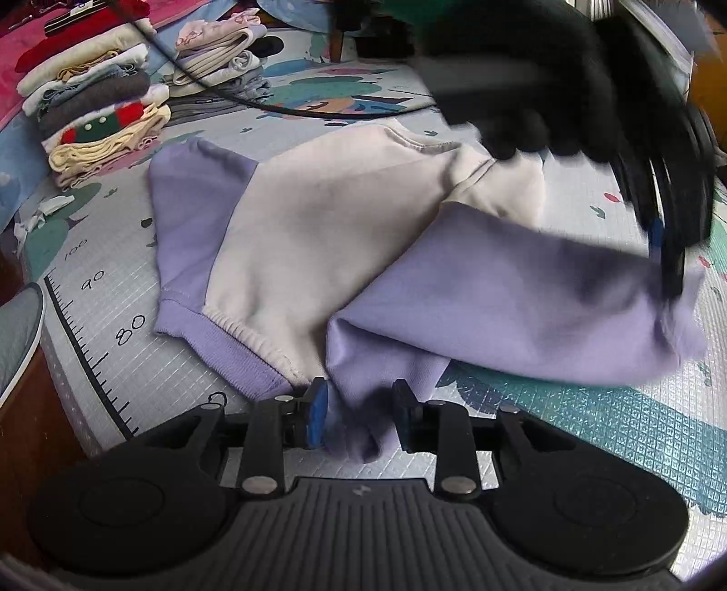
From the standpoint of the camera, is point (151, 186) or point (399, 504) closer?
point (399, 504)

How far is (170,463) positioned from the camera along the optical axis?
5.6 cm

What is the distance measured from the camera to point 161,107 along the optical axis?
0.550m

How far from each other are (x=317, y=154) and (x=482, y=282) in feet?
0.905

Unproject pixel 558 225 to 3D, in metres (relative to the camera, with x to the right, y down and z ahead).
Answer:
(0.202, -0.081, 0.287)

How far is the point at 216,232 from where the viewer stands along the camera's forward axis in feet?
0.919

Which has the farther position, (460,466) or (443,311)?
(443,311)

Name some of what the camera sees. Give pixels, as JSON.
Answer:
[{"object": "play mat", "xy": [591, 437]}]

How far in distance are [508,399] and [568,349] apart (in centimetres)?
5.2

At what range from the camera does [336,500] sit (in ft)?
0.173

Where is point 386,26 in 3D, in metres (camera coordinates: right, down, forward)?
(0.137, -1.306, 1.162)

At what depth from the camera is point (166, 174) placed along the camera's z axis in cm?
37.9

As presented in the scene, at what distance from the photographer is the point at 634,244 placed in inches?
10.59

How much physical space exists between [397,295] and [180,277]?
0.551 feet

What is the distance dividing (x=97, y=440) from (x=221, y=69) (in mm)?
684

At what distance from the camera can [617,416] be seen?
149mm

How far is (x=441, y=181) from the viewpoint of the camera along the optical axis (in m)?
0.312

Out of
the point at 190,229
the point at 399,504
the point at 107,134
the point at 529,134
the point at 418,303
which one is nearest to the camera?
the point at 399,504
